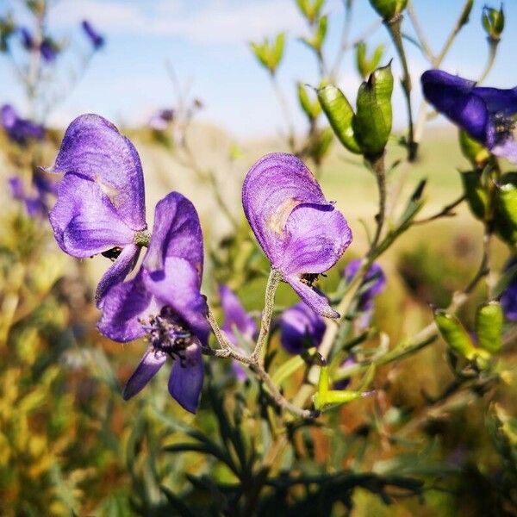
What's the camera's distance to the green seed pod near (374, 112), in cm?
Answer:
13.7 centimeters
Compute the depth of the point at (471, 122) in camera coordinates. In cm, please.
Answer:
14.7 centimeters
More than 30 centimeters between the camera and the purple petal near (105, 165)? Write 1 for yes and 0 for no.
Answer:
0
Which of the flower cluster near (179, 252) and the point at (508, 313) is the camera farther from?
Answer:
The point at (508, 313)
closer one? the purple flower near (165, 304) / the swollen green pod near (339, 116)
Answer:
The purple flower
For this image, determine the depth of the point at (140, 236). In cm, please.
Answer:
13.1 centimeters
